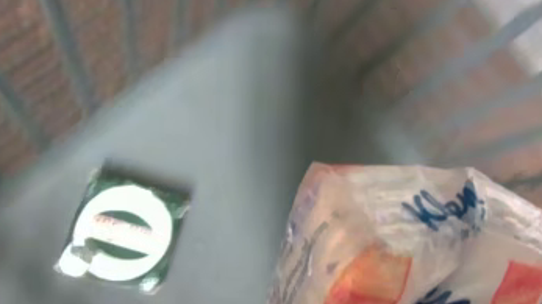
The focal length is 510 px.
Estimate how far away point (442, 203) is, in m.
0.09
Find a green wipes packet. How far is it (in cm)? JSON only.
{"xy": [131, 211], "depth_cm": 32.4}
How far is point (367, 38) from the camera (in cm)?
38.2
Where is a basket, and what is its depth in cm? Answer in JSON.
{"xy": [458, 35], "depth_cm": 32.4}
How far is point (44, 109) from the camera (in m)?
0.28
